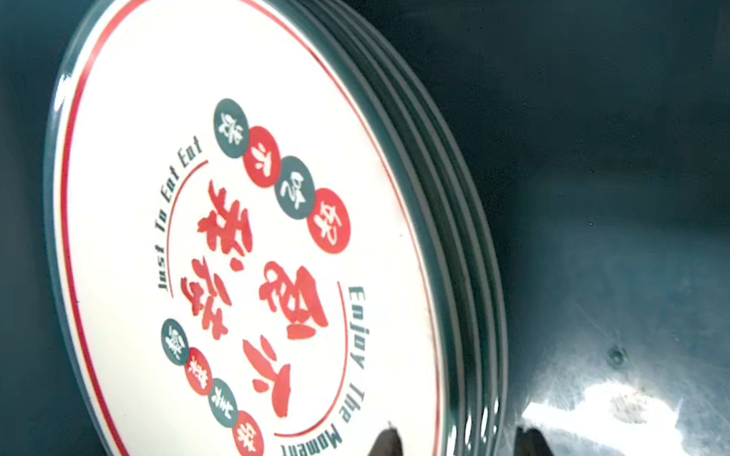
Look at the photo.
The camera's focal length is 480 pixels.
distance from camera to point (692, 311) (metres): 0.112
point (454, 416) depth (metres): 0.112
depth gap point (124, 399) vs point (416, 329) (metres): 0.115
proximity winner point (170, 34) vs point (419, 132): point (419, 132)
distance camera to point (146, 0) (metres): 0.158
